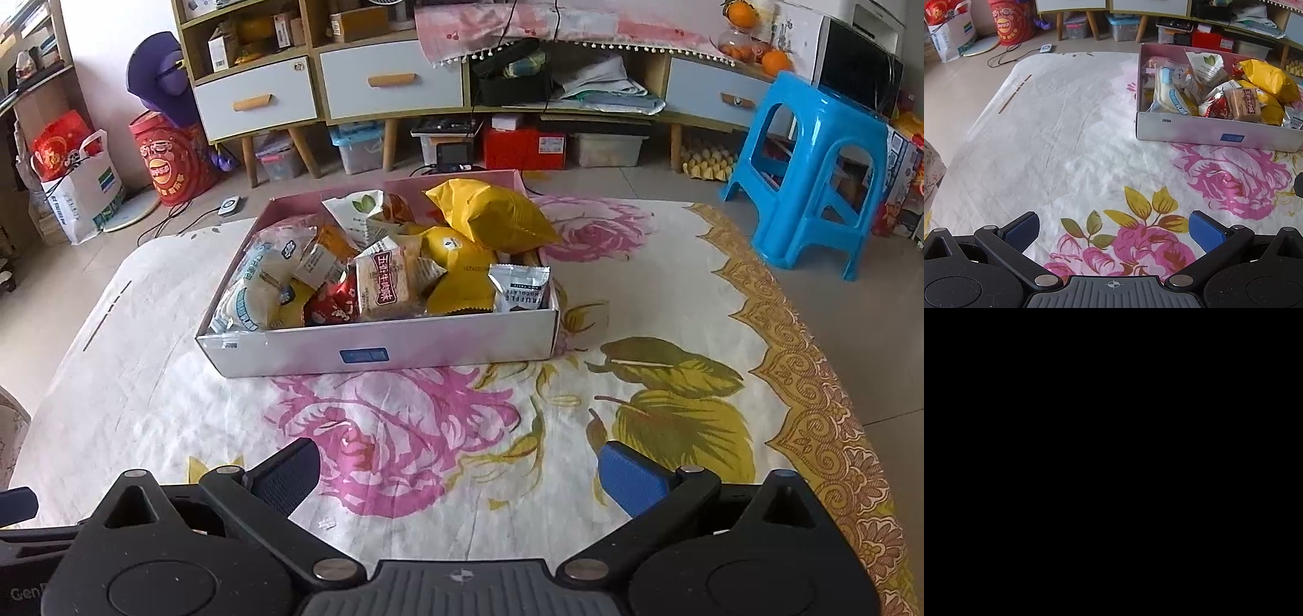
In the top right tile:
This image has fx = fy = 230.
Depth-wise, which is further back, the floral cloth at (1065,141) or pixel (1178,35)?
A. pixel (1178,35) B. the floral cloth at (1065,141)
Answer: A
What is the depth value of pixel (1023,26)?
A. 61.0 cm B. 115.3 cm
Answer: B
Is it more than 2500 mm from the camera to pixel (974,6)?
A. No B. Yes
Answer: A
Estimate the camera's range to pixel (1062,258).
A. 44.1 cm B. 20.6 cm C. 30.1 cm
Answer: B
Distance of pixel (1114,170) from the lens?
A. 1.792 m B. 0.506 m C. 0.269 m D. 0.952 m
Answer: C
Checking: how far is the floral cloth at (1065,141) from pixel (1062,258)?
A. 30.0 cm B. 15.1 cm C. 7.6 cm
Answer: B
